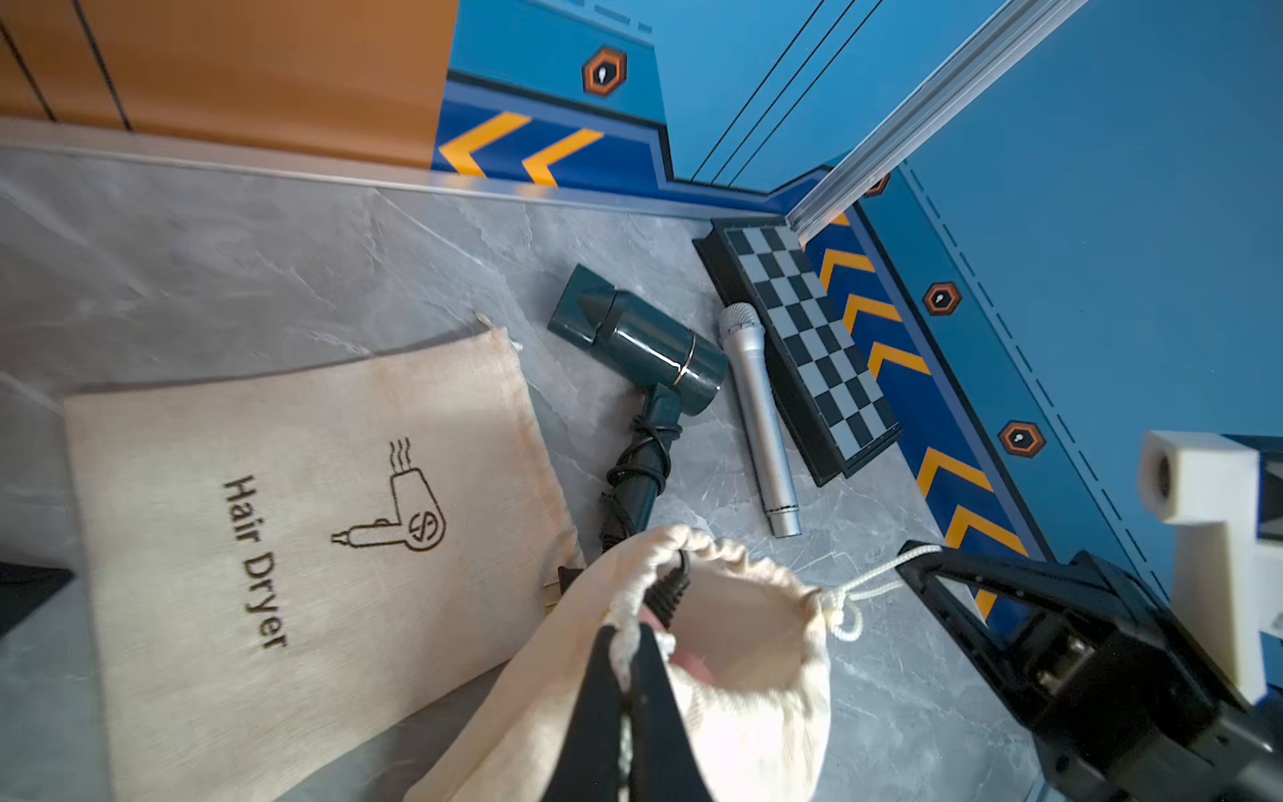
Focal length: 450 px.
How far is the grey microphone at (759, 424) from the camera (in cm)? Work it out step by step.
Real size ≈ 23.1 cm
Edge pixels: (736, 303), (780, 536)
Size in pixels = √((780 − 736)² + (536 − 303)²) = 237 px
Distance = focal length × real size / size in pixels = 450 × 23.1 / 237 = 43.9 cm
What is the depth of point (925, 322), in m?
0.648
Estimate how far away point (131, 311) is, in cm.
26.4
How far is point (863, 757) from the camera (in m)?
0.400
